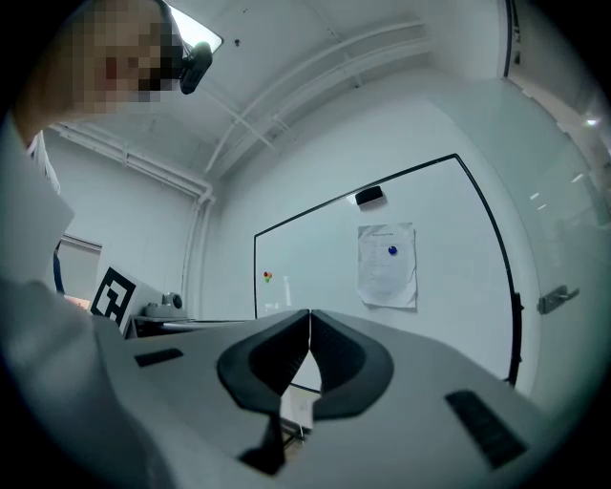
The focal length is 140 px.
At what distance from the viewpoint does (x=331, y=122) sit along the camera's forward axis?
1221 millimetres

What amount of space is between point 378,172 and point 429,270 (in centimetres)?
70.4

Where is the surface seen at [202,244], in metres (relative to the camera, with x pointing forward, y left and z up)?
(1.732, 1.436, -0.039)

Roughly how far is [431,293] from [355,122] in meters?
1.416

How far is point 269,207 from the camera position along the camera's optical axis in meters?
1.364

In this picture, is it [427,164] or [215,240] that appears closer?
[427,164]

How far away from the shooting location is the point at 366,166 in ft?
2.927

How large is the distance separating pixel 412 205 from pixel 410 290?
0.302 meters

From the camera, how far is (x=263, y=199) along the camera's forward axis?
1458 millimetres

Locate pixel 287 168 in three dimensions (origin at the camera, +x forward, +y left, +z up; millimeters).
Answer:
(1381, 200, 745)

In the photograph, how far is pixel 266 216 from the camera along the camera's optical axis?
4.425ft

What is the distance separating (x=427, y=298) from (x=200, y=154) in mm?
2940

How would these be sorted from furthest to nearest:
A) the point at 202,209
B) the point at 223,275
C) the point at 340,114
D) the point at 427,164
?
the point at 202,209
the point at 223,275
the point at 340,114
the point at 427,164

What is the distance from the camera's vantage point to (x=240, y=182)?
193.2 centimetres

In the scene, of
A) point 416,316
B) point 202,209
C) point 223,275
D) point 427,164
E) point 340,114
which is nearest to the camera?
point 416,316

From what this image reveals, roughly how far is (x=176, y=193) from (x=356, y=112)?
2438 millimetres

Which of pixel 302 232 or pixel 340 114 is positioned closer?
pixel 302 232

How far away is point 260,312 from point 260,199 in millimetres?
1172

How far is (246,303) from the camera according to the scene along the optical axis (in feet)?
3.844

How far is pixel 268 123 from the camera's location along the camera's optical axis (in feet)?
5.001

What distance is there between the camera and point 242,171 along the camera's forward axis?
200.6 cm

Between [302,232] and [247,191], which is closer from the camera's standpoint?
[302,232]

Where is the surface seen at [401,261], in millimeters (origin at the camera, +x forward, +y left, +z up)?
(446, -326, -69)
